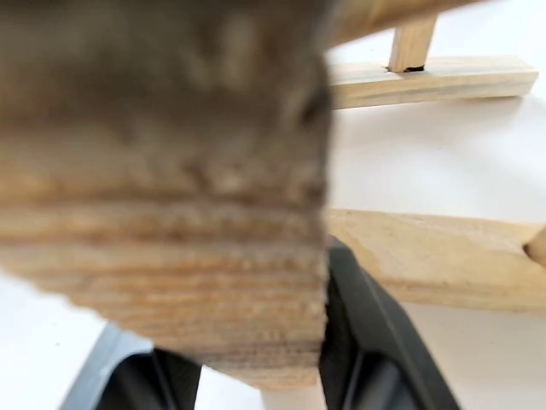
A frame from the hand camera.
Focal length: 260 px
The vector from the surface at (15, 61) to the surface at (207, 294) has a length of 0.04 m.
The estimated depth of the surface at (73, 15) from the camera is 0.03 m.
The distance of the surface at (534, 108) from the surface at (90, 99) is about 0.28 m.
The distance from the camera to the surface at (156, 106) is 0.03 m.
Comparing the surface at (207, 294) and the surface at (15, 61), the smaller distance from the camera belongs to the surface at (15, 61).
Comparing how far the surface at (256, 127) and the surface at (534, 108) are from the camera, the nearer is the surface at (256, 127).
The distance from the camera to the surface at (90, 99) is 0.03 m.
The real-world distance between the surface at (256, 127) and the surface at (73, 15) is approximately 0.02 m.
